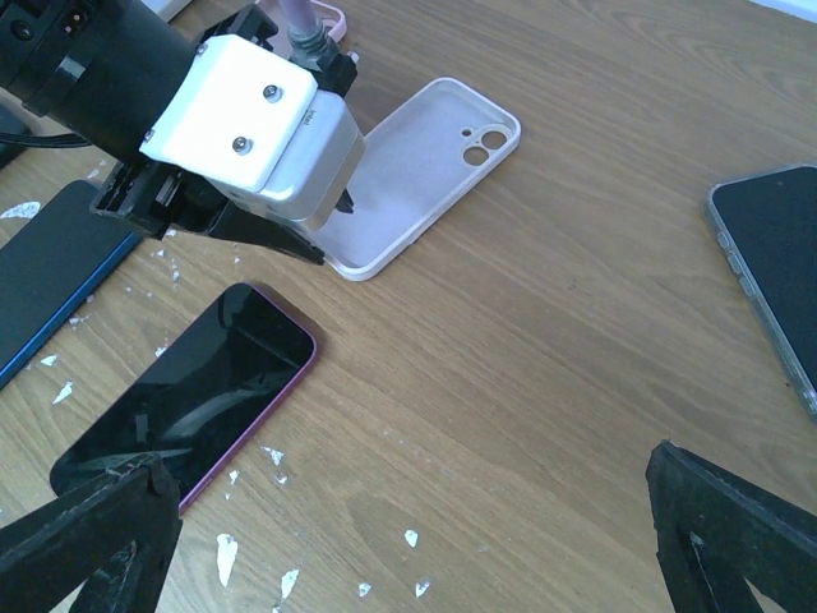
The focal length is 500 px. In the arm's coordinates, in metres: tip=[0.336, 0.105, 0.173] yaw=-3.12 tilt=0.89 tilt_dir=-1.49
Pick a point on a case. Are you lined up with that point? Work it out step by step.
Case: pixel (421, 167)
Spot straight below the gripper: (436, 514)
Error right in the picture ≈ -0.005 m
Error up in the picture ≈ 0.204 m
Picture right, in the arm's axes = (cos(yaw), sin(yaw)) = (cos(-3.12), sin(-3.12)) = (-1.000, -0.022)
Picture up, in the arm's axes = (-sin(yaw), cos(yaw)) = (0.022, -1.000)
Move = error right * picture right + error up * picture up = -0.005 * (-1.000, -0.022) + 0.204 * (0.022, -1.000) = (0.009, -0.204) m
New position = tip + move = (0.336, 0.105) + (0.009, -0.204) = (0.345, -0.099) m
Distance to move = sqrt(0.009^2 + (-0.204)^2) = 0.204 m
Lined up (within 0.02 m)? 0.204 >= 0.02, so no
